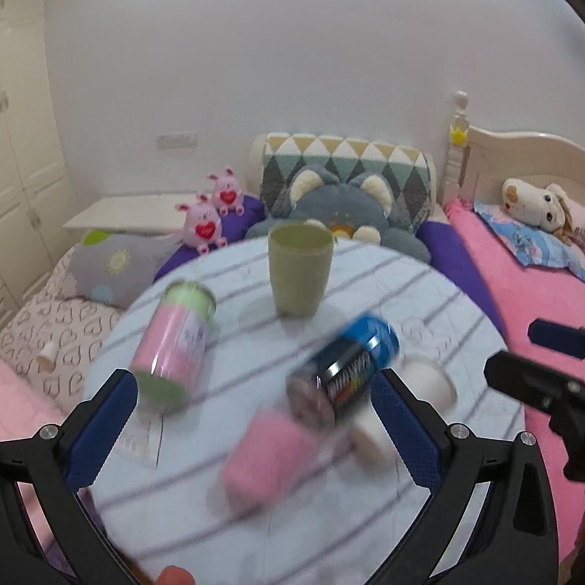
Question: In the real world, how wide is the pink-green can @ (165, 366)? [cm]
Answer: 6.4cm

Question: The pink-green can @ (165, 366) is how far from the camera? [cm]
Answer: 24.0cm

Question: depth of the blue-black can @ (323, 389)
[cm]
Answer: 21.8cm

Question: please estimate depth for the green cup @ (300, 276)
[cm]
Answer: 32.5cm

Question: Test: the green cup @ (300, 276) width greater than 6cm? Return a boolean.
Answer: True

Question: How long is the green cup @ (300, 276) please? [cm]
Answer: 11.9cm

